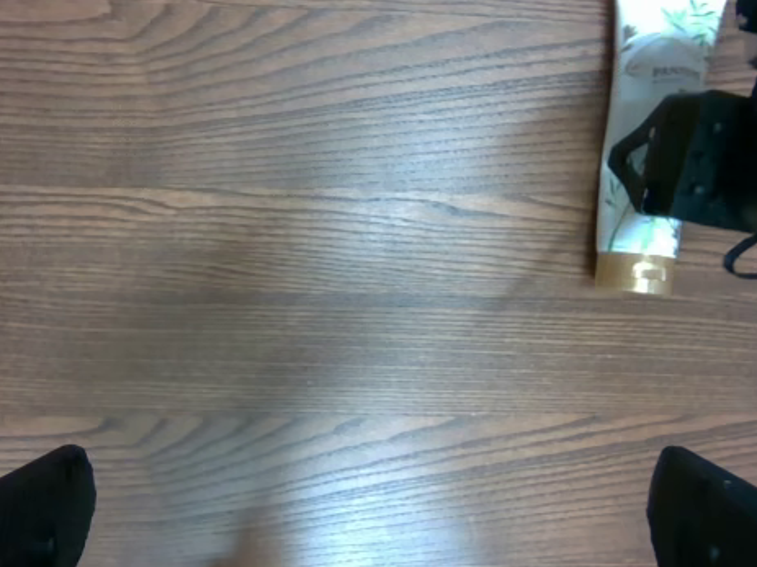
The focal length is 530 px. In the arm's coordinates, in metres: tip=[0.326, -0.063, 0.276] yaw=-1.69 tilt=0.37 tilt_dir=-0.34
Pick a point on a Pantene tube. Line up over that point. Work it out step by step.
Pantene tube: at (666, 20)
Spot straight below the gripper: (324, 299)
Offset right in the picture ≈ 0.235 m
Offset up in the picture ≈ 0.195 m
Picture right, in the arm's axes = (cos(yaw), sin(yaw)) = (cos(-1.69), sin(-1.69)) = (-0.119, -0.993)
Picture up, in the arm's axes = (-sin(yaw), cos(yaw)) = (0.993, -0.119)
Move = offset right * picture right + offset up * picture up = 0.235 * (-0.119, -0.993) + 0.195 * (0.993, -0.119) = (0.166, -0.257) m
Goal = tip + move = (0.326, -0.063) + (0.166, -0.257) = (0.492, -0.320) m
Length of the move = sqrt(0.166^2 + (-0.257)^2) = 0.306 m
Lined up to begin with (within 0.02 m)? 0.306 >= 0.02, so no
